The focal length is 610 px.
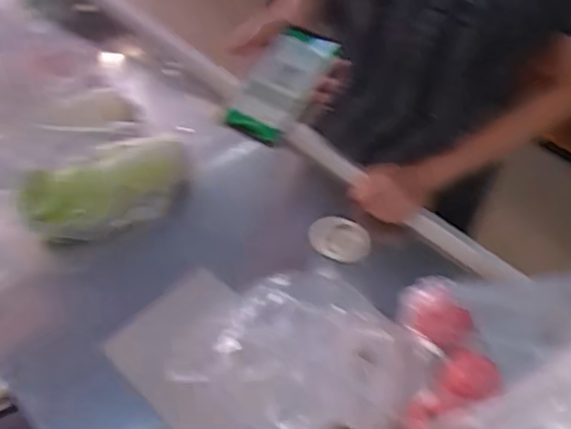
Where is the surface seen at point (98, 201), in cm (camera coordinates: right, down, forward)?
(-24.6, -1.7, 79.7)

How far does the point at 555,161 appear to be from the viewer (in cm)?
180.4

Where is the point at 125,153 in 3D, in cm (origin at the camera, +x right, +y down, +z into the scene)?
(-22.8, -8.6, 85.9)

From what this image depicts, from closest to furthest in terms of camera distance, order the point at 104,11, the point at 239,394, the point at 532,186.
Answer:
the point at 239,394 → the point at 104,11 → the point at 532,186

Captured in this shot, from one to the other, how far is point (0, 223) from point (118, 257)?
0.576 ft

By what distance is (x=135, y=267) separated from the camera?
33.20 inches

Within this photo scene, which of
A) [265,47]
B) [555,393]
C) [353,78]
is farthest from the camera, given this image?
[353,78]

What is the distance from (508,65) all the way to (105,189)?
1.732 ft

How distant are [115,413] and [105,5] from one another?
869 millimetres

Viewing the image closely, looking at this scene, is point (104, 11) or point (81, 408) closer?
point (81, 408)

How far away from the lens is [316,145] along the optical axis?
0.904 meters

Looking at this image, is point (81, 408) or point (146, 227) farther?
point (146, 227)

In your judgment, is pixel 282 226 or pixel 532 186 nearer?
pixel 282 226

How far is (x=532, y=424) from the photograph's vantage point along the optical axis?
0.553 m

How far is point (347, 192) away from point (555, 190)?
1186 millimetres

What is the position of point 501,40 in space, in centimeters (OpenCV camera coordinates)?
(24.3, -19.5, 68.8)

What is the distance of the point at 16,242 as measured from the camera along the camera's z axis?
85.7 cm

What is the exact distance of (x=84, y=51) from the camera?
1.100m

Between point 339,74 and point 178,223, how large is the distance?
0.330 m

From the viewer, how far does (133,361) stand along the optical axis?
700 millimetres

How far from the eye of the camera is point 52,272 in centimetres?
87.1

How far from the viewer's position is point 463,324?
2.278 ft

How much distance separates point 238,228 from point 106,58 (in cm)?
46.2
